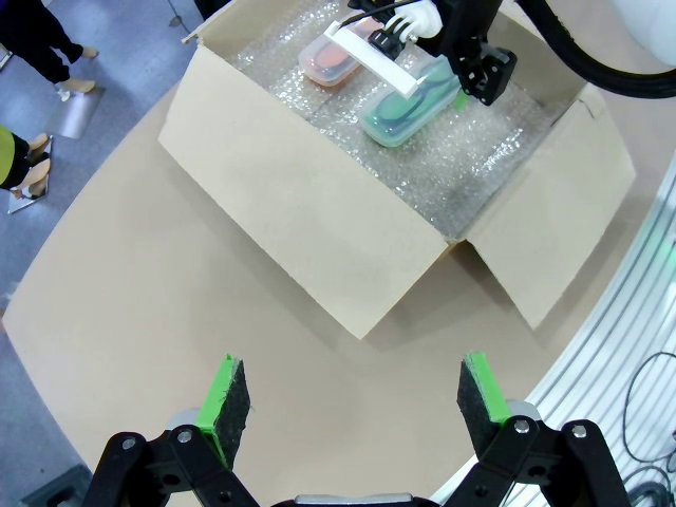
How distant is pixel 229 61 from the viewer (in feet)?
1.40

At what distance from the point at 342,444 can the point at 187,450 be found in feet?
1.08

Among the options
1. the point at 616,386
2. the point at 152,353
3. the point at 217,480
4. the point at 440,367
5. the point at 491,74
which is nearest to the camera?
the point at 217,480

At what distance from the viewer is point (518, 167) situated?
0.32 metres

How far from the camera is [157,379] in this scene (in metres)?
0.41

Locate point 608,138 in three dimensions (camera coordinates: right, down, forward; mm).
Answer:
(293, -131, 327)

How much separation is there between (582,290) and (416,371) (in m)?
0.22

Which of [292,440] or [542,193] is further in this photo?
[292,440]

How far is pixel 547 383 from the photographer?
0.51m

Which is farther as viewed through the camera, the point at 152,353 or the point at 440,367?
the point at 152,353

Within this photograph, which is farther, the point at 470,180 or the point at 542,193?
the point at 470,180

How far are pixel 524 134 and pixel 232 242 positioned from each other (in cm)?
36.2

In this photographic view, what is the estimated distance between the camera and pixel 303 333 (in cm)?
40.1

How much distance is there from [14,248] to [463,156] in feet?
7.09

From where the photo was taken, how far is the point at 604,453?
73mm

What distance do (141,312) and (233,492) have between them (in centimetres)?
40.7

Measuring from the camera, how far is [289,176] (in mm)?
345

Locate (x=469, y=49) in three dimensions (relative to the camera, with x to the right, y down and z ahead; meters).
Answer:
(0.115, -0.184, 0.287)

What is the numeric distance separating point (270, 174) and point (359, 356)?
205 millimetres

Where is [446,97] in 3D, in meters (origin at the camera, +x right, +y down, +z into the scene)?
(0.123, -0.184, 0.397)

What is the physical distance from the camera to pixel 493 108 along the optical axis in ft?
1.36

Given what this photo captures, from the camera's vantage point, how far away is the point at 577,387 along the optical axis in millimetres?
500

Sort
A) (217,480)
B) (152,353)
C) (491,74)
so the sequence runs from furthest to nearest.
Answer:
(152,353), (491,74), (217,480)
